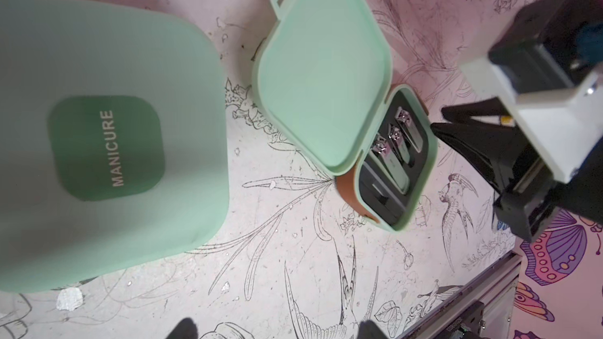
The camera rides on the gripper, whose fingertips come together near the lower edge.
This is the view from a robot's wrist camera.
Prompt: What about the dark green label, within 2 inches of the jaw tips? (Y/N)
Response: N.

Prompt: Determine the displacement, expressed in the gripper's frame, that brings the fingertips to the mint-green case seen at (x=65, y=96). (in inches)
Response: Left: 3.2 inches, up: 2.7 inches and forward: 1.8 inches.

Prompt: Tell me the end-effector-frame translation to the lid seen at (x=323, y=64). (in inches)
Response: Right: 1.2 inches, up: 2.8 inches and forward: 5.4 inches.

